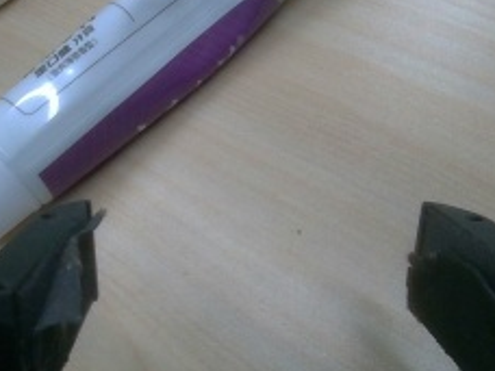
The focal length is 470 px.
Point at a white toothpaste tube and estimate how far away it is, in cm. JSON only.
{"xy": [137, 57], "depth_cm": 14.2}
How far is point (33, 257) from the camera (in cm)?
7.3
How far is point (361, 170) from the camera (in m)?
0.146
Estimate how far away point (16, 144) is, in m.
0.126
